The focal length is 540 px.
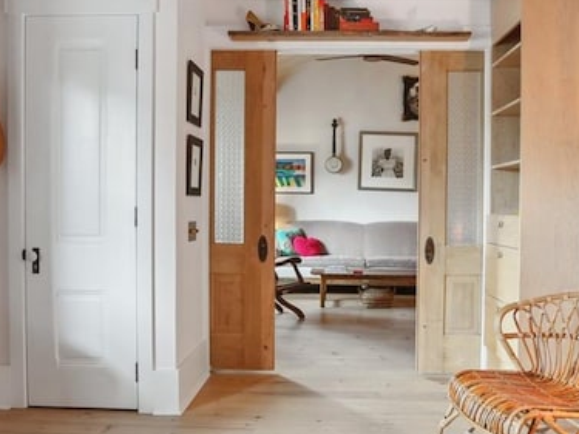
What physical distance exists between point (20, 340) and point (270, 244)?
5.37 feet

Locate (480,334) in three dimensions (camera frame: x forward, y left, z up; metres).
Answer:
(3.71, -1.34, -0.82)

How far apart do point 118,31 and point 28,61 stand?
0.54 m

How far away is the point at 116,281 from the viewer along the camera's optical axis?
3108mm

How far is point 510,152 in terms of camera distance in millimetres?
3592

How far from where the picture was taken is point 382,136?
7.35m

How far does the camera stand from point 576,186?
116 inches

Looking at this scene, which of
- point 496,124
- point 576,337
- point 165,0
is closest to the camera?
point 576,337

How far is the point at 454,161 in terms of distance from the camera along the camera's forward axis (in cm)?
374

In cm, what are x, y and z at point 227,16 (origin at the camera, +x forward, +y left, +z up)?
(379, 42, 137)

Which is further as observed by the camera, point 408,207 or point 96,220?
point 408,207

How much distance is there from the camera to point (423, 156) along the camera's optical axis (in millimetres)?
3747

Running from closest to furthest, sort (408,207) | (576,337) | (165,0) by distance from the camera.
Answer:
1. (576,337)
2. (165,0)
3. (408,207)

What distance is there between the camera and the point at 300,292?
6973 mm

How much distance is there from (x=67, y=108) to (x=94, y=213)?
1.98 ft

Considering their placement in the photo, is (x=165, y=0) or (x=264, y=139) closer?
(x=165, y=0)

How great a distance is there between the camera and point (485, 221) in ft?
12.1

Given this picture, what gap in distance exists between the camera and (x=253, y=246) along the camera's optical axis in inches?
152

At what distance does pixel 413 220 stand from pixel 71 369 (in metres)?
5.16

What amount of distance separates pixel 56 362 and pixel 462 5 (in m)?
3.41

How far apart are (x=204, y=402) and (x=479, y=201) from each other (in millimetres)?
2258

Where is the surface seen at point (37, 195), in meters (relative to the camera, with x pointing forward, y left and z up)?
(3.14, 1.41, 0.12)
